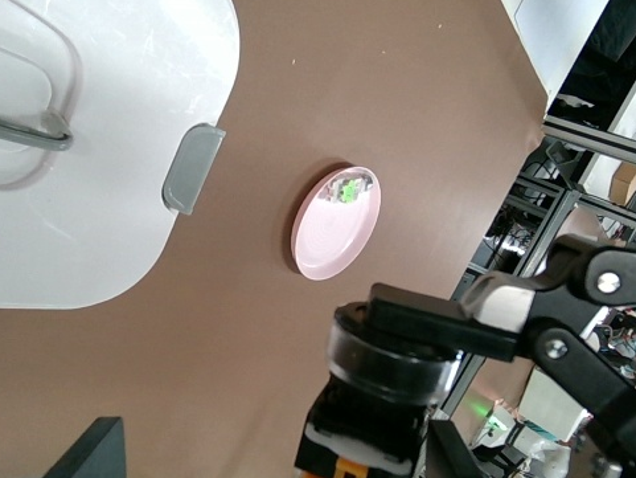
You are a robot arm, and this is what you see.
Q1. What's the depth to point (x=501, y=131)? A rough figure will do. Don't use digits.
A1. One hundred eight centimetres

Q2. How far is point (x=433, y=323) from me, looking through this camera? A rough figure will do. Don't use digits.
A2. Sixteen centimetres

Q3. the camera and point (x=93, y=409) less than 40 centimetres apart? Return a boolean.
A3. False

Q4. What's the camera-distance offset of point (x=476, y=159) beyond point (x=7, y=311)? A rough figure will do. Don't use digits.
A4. Fifty-nine centimetres

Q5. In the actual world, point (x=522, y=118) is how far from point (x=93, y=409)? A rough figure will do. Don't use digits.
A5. One hundred one centimetres

